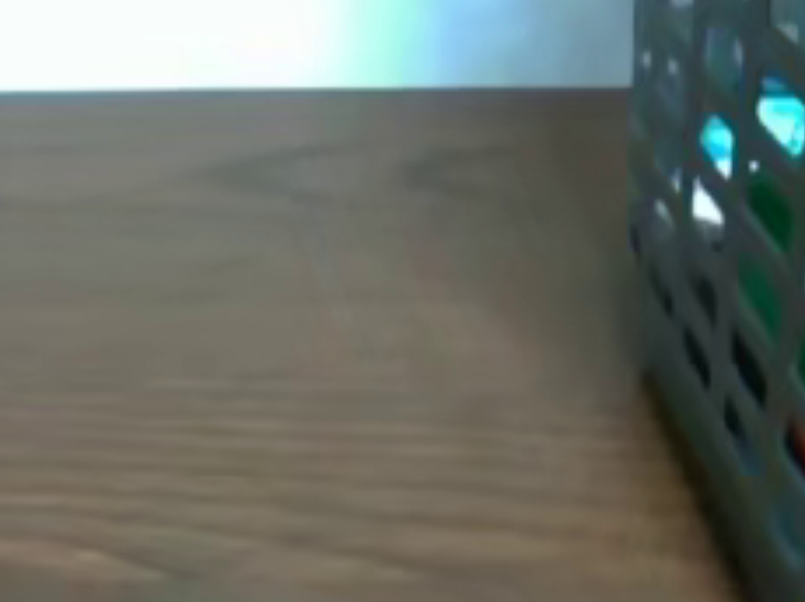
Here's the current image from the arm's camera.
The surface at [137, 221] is 0.0 cm above the work surface.
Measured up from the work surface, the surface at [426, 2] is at 4.6 cm.
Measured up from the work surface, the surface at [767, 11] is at 16.1 cm.
